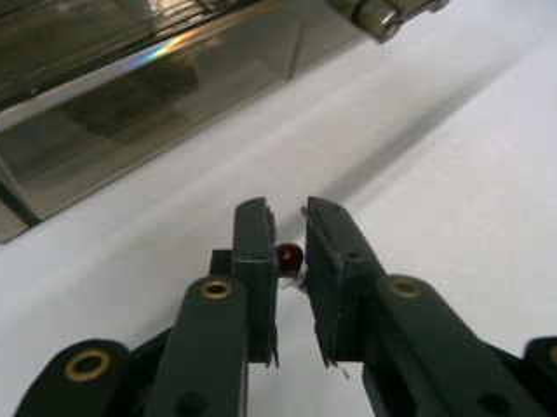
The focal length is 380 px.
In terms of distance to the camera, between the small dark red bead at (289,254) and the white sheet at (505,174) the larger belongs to the white sheet.
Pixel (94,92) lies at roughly 2.4 inches from the camera.
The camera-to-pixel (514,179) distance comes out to 7.5 inches.
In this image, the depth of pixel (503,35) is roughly 9.9 inches.
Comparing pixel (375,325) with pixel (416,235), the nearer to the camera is pixel (375,325).
